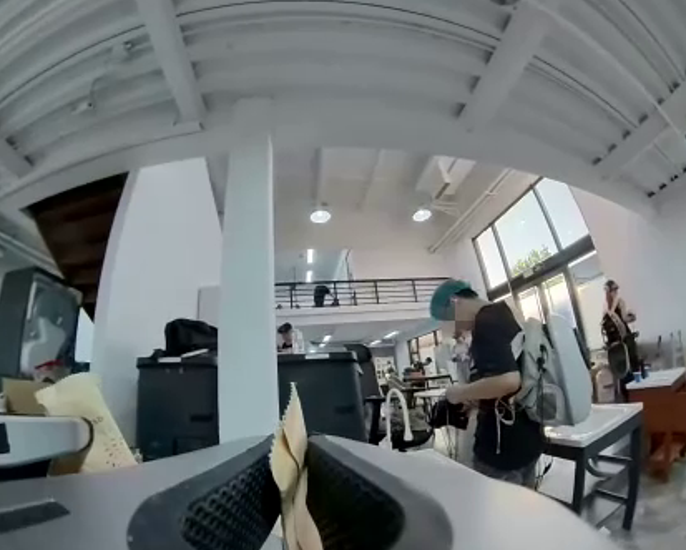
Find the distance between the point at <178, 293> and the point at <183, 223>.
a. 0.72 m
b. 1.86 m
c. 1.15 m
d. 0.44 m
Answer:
a.
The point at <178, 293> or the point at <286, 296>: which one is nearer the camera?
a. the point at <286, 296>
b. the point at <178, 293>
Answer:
b.
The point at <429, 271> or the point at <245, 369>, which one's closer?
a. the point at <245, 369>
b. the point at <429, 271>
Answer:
a.
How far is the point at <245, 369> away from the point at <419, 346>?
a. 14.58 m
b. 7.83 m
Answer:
b.
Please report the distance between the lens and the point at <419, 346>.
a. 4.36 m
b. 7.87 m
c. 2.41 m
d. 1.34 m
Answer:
b.
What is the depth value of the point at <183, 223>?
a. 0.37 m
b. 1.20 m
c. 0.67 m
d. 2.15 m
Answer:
d.
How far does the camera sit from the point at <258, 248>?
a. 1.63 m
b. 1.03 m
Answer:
b.
